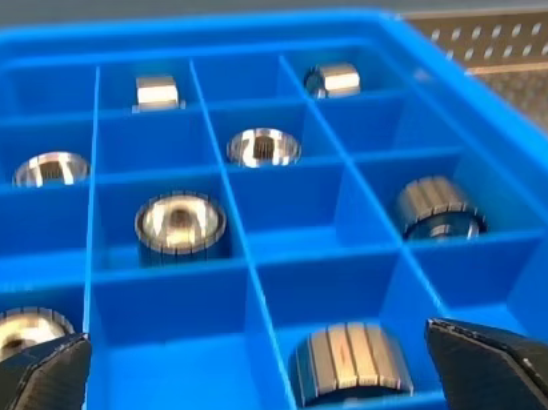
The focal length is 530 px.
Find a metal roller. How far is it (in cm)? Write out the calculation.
Location: (431, 208)
Opposite edges: (395, 208), (475, 206)
Apparent size = √((475 - 395)² + (208 - 206)²) = 80 px
Physical size ≈ 2.9 cm
Distance = focal length × physical size / apparent size = 530 × 2.9 / 80 = 19.2 cm
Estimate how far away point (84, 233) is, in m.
0.217
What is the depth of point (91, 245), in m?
0.177
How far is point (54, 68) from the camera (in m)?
0.254
